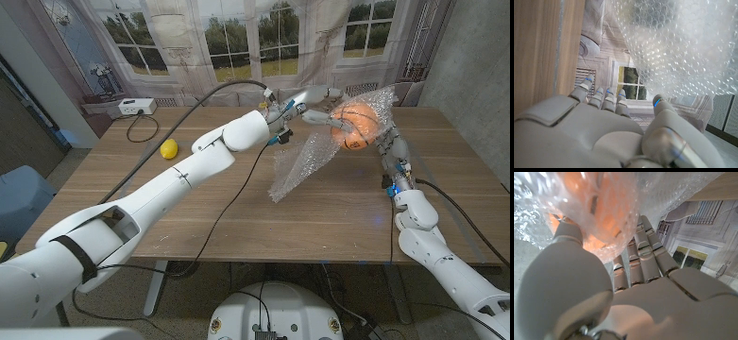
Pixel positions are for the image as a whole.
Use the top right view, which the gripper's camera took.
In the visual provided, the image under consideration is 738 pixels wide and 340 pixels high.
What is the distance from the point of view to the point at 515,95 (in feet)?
0.36

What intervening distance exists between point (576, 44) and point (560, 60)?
0.579ft

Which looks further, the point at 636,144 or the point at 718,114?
the point at 718,114

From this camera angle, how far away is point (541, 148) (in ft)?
0.14

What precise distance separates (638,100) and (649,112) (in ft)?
0.35

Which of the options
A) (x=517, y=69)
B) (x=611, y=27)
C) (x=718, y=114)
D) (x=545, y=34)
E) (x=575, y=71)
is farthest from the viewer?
(x=718, y=114)

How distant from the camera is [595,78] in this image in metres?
0.52

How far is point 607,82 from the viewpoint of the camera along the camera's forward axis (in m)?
0.54

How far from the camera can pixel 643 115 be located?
641 mm

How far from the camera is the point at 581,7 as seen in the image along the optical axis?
393 millimetres

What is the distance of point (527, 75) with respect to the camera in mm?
128

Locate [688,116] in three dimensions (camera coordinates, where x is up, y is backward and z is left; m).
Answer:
(-0.204, -0.740, -0.410)

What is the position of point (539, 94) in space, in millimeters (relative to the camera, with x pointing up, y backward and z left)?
(-18, -167, 154)

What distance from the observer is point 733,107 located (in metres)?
1.17

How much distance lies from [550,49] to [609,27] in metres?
0.38

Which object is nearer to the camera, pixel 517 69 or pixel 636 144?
pixel 636 144

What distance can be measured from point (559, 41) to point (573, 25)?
124 millimetres

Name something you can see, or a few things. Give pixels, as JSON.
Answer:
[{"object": "bubble wrap", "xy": [696, 51]}]
